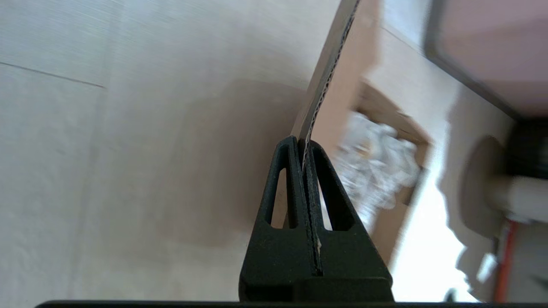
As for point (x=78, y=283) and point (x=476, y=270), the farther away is point (x=476, y=270).
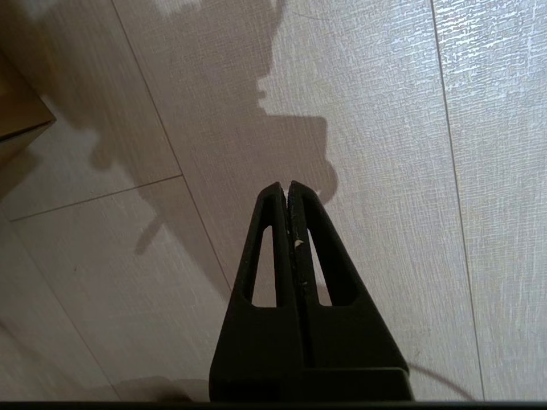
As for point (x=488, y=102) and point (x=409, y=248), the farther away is point (x=409, y=248).
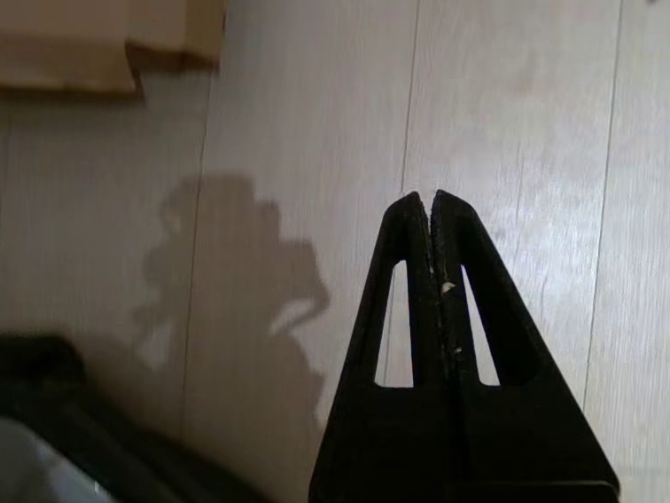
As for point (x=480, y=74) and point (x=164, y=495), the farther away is point (x=480, y=74).
